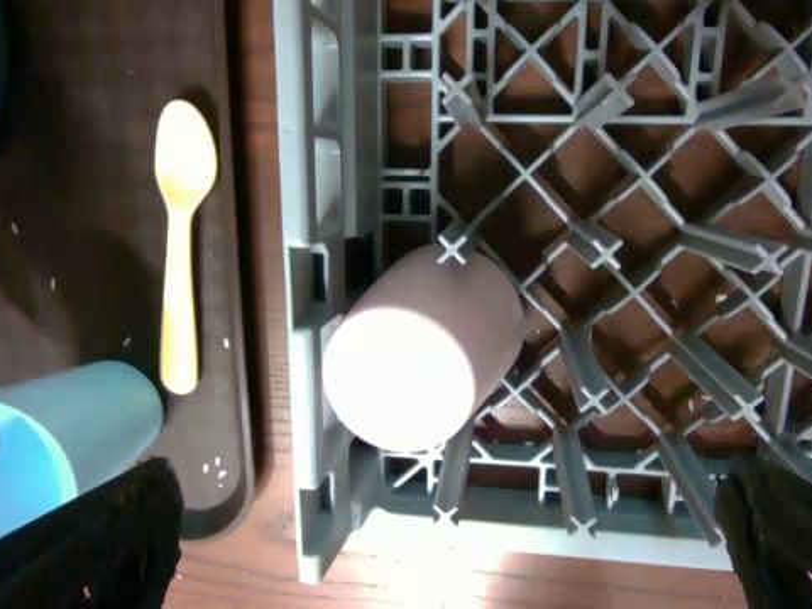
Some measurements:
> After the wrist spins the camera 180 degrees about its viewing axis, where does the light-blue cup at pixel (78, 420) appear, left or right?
right
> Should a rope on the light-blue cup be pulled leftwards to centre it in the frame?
no
